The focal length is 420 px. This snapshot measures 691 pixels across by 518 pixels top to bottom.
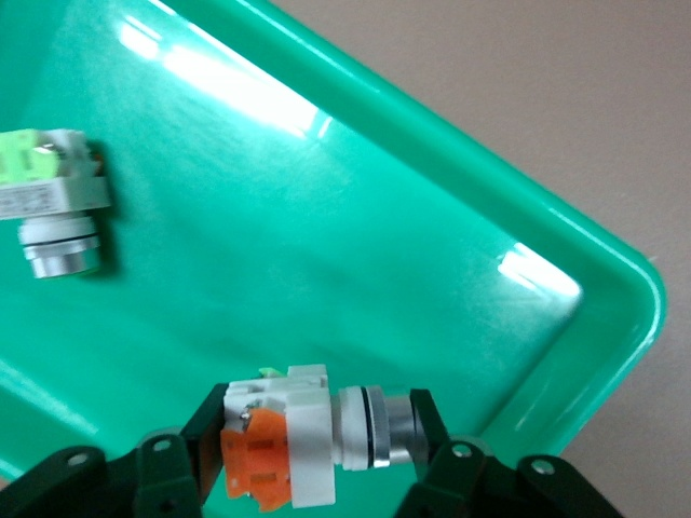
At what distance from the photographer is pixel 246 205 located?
7.68 inches

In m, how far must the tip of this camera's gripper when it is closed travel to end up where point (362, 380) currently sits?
0.048

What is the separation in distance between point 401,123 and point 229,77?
8.0 centimetres

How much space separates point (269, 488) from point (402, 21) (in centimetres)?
18.6

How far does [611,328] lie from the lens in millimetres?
184

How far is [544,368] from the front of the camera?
0.200 meters

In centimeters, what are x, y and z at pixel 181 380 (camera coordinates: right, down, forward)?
(-8.6, 6.0, 21.5)

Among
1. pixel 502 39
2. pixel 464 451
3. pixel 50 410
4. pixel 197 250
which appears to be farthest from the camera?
pixel 50 410

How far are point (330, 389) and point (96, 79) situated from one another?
7.14 inches

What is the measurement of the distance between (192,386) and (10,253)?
0.112m

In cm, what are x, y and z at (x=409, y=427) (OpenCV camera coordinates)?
(2.0, 5.3, 13.6)

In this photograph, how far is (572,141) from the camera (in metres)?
0.184

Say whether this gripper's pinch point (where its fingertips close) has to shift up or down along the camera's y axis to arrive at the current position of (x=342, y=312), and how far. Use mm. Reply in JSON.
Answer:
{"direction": "up", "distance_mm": 39}

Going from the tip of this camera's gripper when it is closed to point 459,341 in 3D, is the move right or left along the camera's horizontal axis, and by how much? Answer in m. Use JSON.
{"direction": "right", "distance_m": 0.064}

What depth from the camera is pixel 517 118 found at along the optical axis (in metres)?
0.183

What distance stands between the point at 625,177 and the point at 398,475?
182 millimetres

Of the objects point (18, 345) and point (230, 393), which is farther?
point (18, 345)

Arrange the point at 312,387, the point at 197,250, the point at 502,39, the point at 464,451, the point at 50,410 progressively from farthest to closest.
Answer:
1. the point at 50,410
2. the point at 197,250
3. the point at 502,39
4. the point at 312,387
5. the point at 464,451

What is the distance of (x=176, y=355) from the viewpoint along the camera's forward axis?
0.212 m

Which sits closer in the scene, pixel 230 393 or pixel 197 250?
pixel 230 393

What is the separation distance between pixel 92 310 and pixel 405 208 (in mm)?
164

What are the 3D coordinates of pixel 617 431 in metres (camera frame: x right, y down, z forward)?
(0.137, 0.085, 0.211)

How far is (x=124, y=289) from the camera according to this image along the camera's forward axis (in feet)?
0.677

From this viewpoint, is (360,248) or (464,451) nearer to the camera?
(464,451)

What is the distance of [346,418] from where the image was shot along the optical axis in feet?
0.440

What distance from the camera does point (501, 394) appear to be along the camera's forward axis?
0.207m

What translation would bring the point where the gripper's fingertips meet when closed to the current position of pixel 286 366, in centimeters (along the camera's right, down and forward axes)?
(-2.1, -1.1, 4.5)
